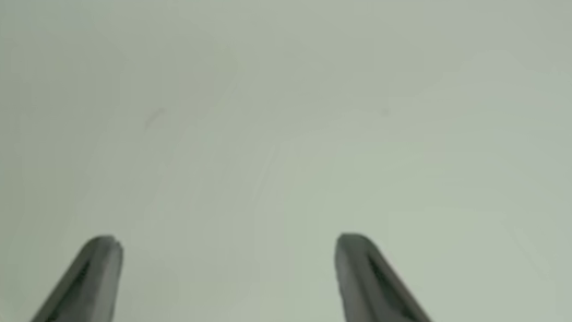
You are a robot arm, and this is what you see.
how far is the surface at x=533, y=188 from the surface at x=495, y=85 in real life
13.6 cm
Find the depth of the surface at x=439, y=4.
55.4 cm
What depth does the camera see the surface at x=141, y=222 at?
63.2 cm
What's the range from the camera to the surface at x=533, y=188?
64.2 cm
